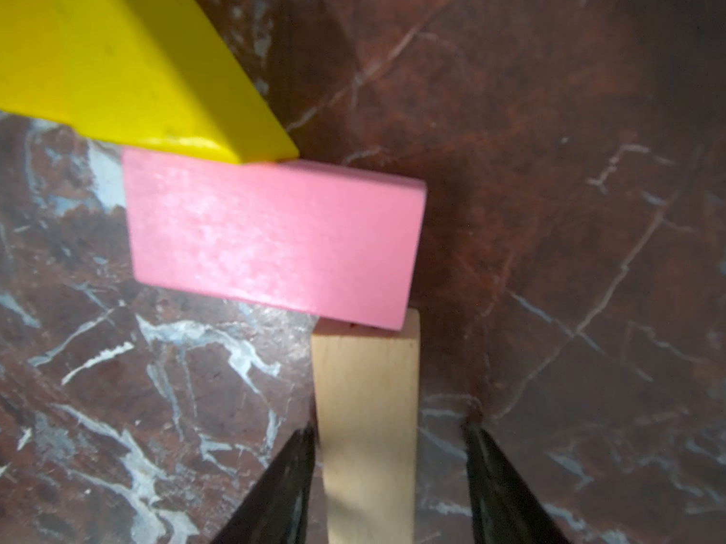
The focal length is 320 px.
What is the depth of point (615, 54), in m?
0.065
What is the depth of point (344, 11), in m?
0.066
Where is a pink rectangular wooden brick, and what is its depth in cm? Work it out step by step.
Pixel: (276, 237)
Edge pixels: (126, 207), (415, 256)
Apparent size = √((415 - 126)² + (256 - 207)²) = 293 px
Physical size ≈ 6.1 cm
Distance from the camera = focal length × physical size / apparent size = 320 × 6.1 / 293 = 6.7 cm
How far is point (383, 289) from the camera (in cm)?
6.7
